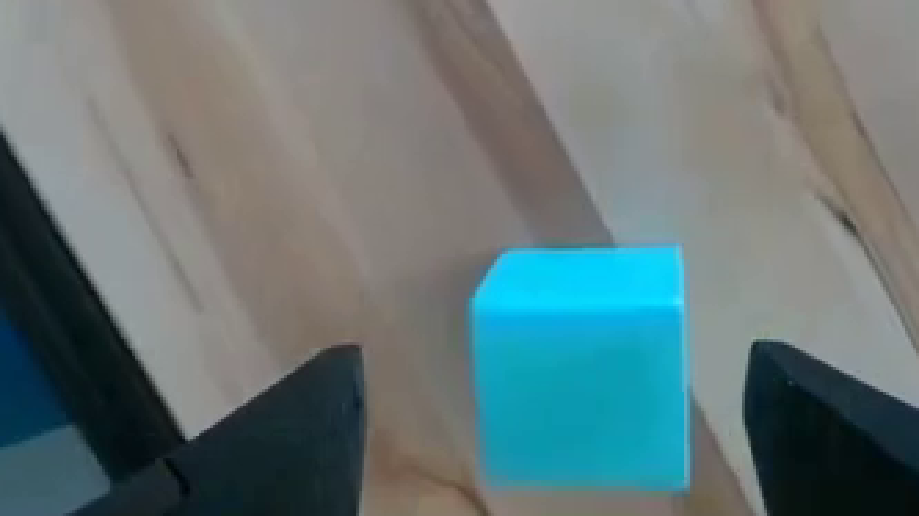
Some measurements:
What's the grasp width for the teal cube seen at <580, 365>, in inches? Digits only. 1.2
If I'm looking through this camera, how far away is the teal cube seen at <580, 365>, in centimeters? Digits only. 12.7
